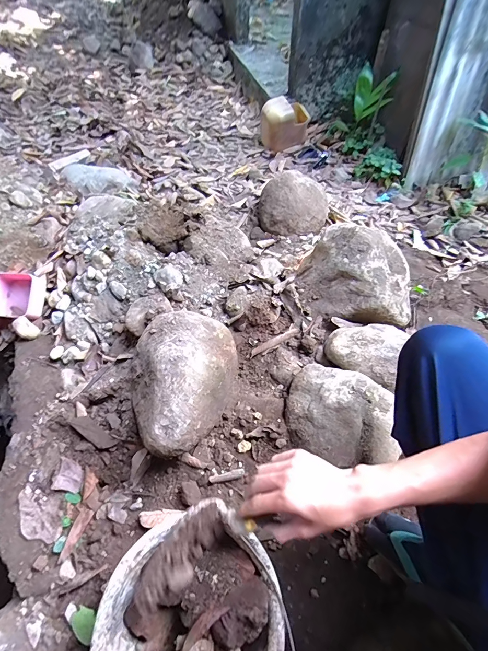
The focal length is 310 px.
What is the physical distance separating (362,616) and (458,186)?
5.006 ft

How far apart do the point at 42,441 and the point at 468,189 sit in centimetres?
168.9

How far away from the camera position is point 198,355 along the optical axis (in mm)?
596

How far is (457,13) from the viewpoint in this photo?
100.8 centimetres

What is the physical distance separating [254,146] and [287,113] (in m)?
0.215

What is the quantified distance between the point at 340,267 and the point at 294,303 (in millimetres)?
151

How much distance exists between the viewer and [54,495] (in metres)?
0.588

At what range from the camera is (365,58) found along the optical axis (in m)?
1.380

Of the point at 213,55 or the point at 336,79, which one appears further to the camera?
the point at 213,55

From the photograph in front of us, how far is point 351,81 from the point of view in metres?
1.478

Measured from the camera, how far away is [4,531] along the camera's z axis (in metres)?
0.559

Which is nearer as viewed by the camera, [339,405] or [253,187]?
[339,405]

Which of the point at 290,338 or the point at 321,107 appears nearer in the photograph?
the point at 290,338

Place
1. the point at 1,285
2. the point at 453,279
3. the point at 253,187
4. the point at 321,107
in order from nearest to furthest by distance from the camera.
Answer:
the point at 1,285 → the point at 453,279 → the point at 253,187 → the point at 321,107

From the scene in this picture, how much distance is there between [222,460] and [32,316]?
596 millimetres

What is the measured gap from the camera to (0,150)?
131.0 centimetres

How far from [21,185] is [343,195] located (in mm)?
1205

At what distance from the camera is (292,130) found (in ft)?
4.695

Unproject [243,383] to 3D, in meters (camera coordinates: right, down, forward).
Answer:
(-0.002, 0.143, 0.766)

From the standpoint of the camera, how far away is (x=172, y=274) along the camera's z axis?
0.767 metres

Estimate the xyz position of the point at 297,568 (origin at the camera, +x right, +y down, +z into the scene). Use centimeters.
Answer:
(9.7, 44.4, 57.2)

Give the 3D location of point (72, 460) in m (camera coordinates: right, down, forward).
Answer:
(-0.348, 0.274, 0.635)

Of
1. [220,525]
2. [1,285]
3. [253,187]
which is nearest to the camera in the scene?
[220,525]
